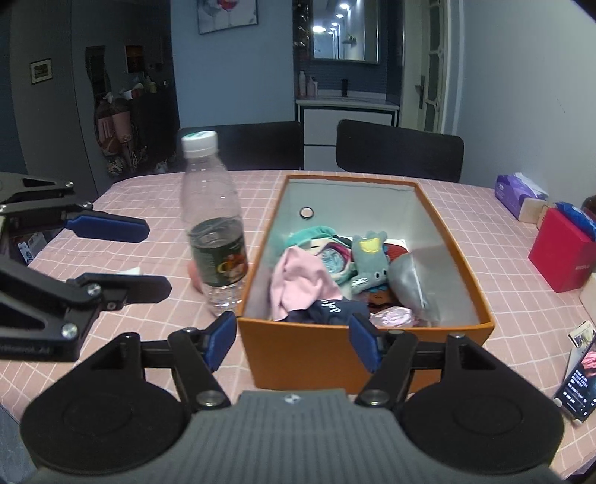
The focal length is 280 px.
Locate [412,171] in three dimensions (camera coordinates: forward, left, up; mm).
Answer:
(787, -359, 249)

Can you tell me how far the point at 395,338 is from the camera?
0.313 ft

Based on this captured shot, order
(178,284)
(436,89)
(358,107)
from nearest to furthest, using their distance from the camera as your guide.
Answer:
(178,284), (436,89), (358,107)

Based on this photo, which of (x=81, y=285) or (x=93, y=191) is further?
(x=93, y=191)

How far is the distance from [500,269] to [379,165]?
51.2 cm

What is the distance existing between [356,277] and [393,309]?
86 mm

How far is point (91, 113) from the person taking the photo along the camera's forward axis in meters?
2.06

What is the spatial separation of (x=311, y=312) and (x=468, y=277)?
17.8 centimetres

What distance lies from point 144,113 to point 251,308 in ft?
10.84

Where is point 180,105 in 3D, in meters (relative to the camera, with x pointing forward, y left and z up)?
(1.864, 0.922, 1.159)

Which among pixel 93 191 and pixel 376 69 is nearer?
pixel 376 69

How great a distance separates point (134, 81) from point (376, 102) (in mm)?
2901

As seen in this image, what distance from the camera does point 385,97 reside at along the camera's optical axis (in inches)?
87.12

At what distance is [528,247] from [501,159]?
1.460 feet

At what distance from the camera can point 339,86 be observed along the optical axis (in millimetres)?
2202

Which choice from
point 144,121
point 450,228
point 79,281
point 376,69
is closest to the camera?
point 79,281

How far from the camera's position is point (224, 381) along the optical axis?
0.896 feet

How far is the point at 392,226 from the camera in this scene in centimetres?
46.9

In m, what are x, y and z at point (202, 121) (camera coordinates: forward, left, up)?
(1.942, 0.737, 1.021)

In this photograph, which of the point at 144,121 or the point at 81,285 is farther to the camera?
the point at 144,121

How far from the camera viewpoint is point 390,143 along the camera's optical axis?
785 mm

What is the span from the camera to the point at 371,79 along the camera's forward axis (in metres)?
2.13

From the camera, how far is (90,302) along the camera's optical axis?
3.98 inches
